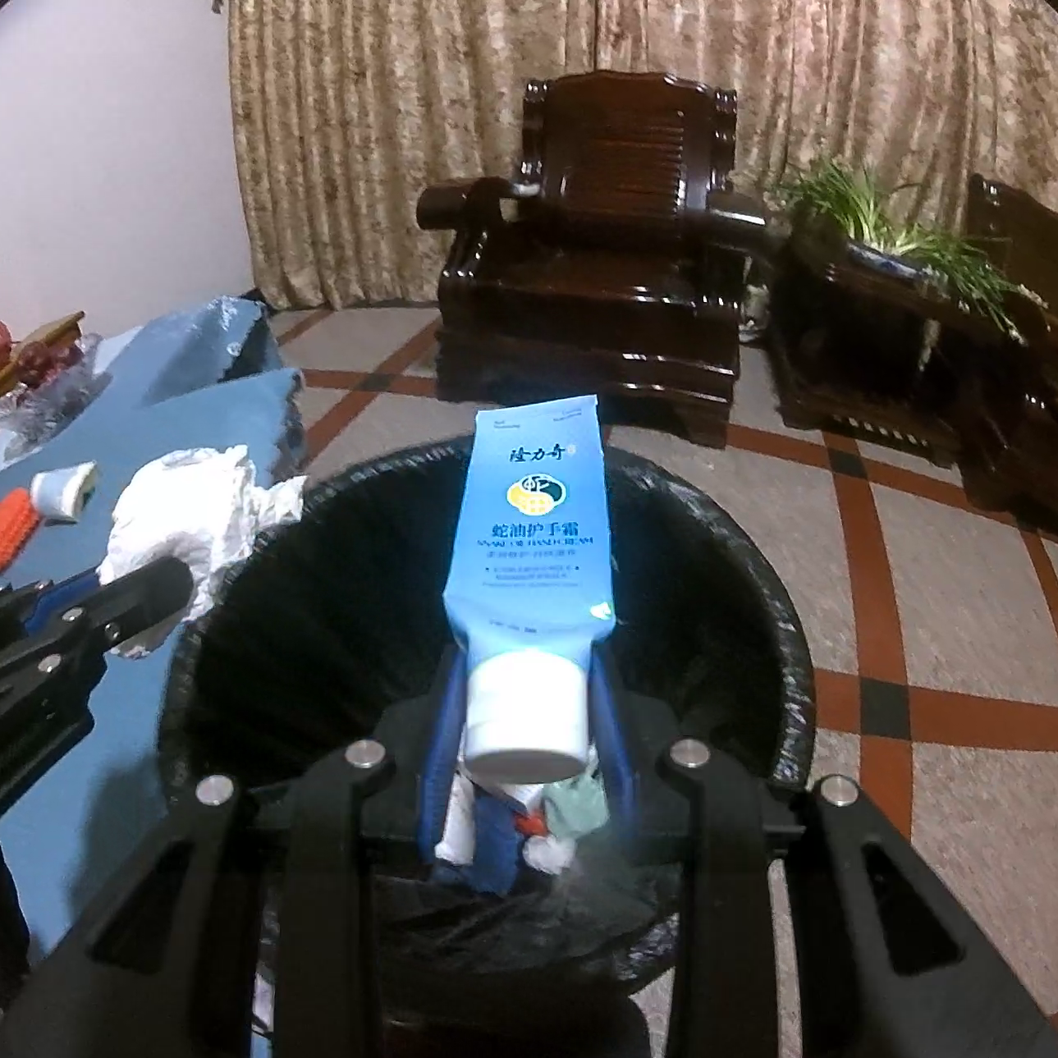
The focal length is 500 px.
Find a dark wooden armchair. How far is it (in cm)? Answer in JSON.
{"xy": [609, 279], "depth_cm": 113.8}
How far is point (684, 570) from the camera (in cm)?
29.7
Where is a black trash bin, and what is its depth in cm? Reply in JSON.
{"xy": [331, 628], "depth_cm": 33.8}
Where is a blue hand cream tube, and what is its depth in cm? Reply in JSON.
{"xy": [527, 594], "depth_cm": 13.3}
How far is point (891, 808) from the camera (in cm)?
55.6
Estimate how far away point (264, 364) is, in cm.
100.8
